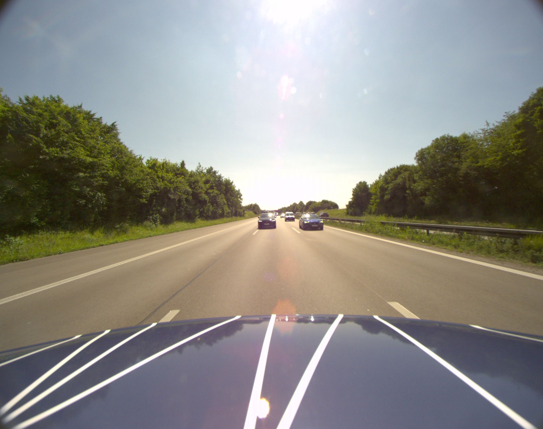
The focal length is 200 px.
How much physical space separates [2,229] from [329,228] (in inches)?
852

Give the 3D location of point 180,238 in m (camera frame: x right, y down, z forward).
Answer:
(-6.79, 1.81, 15.00)

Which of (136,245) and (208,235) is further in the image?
(208,235)

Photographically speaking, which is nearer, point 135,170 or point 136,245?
point 136,245

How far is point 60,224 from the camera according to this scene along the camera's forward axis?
42.6ft

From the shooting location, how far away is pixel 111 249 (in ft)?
36.1

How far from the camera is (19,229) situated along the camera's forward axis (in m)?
11.1

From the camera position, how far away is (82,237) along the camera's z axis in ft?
43.9

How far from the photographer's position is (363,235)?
13.6 m

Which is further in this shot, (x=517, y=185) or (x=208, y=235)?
(x=517, y=185)

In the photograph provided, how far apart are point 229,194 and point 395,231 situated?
57328 millimetres

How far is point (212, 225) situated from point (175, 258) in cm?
2445

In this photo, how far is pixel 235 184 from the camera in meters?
79.1

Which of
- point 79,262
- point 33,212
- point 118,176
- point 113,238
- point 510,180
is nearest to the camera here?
point 79,262

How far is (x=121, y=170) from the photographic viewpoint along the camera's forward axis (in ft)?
61.9

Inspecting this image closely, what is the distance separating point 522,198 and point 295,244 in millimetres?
32604

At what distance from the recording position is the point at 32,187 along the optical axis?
11.3 m

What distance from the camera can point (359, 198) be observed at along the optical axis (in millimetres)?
71489

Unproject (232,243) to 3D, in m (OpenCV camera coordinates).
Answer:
(-2.27, 1.68, 11.47)

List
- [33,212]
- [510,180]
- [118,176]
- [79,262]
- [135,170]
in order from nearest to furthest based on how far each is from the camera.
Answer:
[79,262]
[33,212]
[118,176]
[135,170]
[510,180]

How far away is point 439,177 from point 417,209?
356 inches

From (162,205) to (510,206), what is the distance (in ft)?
146

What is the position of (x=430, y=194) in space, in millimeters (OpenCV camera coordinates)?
(31447, -3939, 38911)
